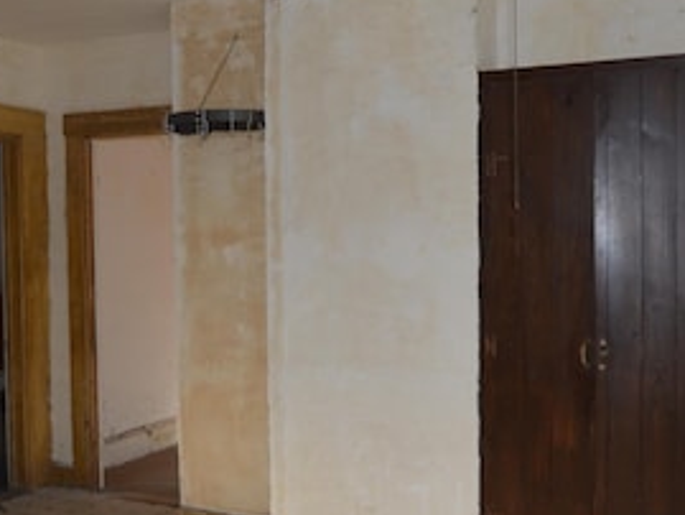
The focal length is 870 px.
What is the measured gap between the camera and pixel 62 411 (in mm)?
5715

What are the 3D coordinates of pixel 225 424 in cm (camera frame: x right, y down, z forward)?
(-63, 90, 470)

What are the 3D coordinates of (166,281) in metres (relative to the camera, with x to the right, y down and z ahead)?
(-1.29, 0.18, 6.48)

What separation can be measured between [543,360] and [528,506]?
0.62 meters

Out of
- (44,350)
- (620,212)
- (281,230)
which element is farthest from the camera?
(44,350)

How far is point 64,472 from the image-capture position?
5.70 meters

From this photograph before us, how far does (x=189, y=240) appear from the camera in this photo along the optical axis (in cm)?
476

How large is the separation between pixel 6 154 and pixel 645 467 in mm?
4243

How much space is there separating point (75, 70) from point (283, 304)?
250 centimetres

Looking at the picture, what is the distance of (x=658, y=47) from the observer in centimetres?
354

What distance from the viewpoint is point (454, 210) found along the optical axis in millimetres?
3741

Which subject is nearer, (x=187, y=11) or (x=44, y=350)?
(x=187, y=11)

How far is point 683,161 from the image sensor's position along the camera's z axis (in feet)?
11.1

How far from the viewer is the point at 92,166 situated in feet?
18.5

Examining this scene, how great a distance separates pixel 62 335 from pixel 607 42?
3859 millimetres

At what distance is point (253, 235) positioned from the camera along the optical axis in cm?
460

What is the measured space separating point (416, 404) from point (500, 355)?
1.44ft

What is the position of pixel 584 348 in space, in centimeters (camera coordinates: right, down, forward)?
(100, 37, 354)

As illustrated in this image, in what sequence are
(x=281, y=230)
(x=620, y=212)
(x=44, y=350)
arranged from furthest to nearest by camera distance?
(x=44, y=350) > (x=281, y=230) > (x=620, y=212)

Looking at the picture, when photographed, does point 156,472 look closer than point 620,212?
No

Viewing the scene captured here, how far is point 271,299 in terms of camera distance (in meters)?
4.15

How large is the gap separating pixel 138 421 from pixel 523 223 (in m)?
3.66

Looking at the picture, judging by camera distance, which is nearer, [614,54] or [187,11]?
[614,54]
